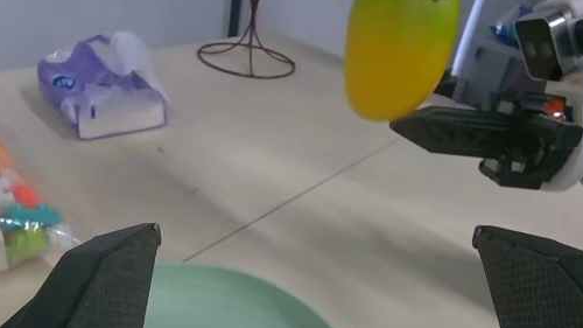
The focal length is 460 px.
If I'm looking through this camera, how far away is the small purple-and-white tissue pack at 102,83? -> 43.9 cm
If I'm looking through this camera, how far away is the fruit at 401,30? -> 23.6 cm
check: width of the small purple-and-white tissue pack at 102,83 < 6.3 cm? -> no
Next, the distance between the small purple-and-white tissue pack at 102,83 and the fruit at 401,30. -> 31.0 cm
